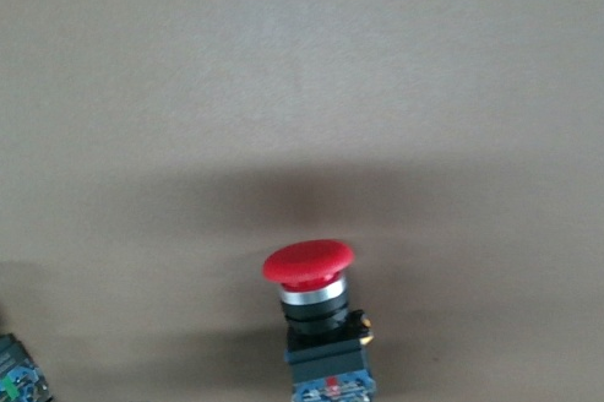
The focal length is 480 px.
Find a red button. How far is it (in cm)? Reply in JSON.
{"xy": [311, 265], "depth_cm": 19.6}
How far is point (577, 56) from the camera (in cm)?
20.0
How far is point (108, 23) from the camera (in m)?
0.194
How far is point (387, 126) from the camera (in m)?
0.206
